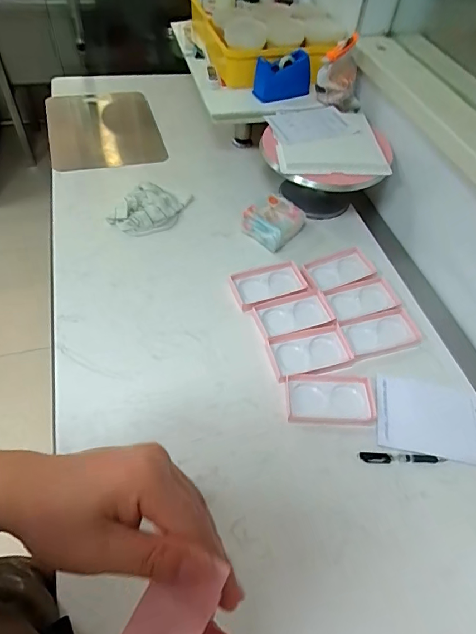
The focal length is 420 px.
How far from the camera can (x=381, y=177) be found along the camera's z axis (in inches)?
35.87

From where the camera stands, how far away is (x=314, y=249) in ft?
3.313

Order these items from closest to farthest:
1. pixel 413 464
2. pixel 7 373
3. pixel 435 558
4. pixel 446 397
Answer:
pixel 435 558 < pixel 413 464 < pixel 446 397 < pixel 7 373

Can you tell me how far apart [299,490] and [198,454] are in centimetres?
16.4

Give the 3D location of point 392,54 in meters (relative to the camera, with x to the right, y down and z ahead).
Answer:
(0.375, -0.639, 1.014)

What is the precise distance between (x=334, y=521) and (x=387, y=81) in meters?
0.990

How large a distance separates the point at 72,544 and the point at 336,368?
1.898 ft

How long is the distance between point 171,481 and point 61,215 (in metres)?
0.825

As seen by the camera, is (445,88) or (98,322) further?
(445,88)

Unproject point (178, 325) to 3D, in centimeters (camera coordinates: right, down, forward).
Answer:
(-11.4, 1.5, 79.3)

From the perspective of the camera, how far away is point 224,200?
1.050 meters

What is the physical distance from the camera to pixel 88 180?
1114 millimetres

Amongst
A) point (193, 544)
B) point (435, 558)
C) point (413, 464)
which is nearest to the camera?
point (193, 544)

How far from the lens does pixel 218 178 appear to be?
1077 mm

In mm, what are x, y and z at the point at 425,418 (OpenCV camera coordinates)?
(318, 172, 709)

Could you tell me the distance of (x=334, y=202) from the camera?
1.031 metres

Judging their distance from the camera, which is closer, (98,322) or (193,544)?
(193,544)

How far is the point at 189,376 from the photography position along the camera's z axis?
729mm

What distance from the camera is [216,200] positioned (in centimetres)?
103.6

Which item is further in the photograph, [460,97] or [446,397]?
[460,97]

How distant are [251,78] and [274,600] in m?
1.085

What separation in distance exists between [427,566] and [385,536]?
6.2cm

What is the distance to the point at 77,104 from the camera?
1.339m
